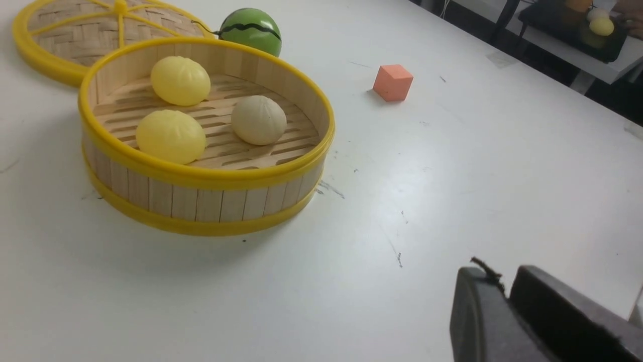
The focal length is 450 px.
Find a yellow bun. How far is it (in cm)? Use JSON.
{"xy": [171, 133], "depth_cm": 36.1}
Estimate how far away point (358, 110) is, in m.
0.58
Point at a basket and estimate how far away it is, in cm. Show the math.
Pixel: (231, 194)
Edge pixels: (83, 136), (333, 136)
Span in pixels = 333 - 83 = 250 px
Real span ≈ 20.1 cm
Depth = focal length * real span / span in pixels = 450 * 20.1 / 250 = 36.2 cm
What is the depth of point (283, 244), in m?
0.38
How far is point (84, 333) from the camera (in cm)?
28.7
